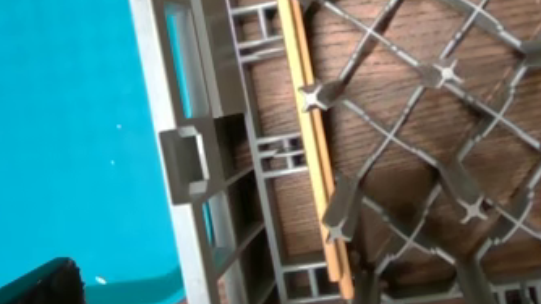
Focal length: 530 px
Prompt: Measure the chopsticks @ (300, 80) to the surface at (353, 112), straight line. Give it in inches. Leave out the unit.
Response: 1.6

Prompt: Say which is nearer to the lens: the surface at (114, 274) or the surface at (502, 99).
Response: surface at (502, 99)

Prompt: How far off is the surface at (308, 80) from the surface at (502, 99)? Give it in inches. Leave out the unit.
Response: 4.2

